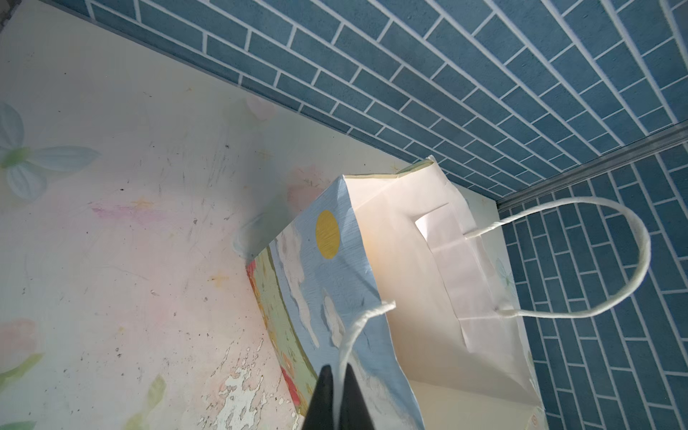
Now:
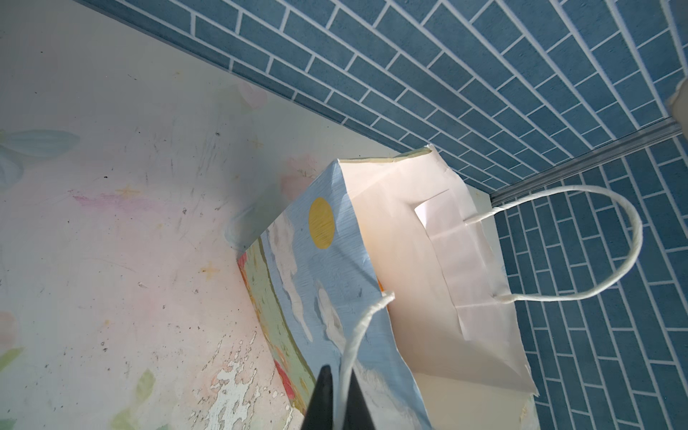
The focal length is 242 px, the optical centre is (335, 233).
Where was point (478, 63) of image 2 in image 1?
[481, 74]
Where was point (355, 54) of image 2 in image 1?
[359, 67]
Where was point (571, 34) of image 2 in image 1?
[574, 44]
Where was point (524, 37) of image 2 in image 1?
[526, 48]
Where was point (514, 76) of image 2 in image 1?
[517, 86]
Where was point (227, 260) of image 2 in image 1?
[235, 268]
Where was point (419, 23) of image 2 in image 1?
[422, 37]
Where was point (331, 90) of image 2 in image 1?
[337, 102]
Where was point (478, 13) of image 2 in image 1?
[480, 26]
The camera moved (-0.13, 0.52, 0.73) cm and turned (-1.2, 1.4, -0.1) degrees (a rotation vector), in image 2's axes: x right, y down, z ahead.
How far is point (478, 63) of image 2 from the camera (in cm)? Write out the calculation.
In image 1: (481, 74)
Lens distortion: small, but non-square pixels can throw off triangulation
Depth by eye ≈ 43.7 cm
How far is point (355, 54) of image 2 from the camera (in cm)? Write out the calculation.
In image 1: (359, 67)
Lens distortion: small, but non-square pixels can throw off triangulation
Depth by eye ≈ 42.4 cm
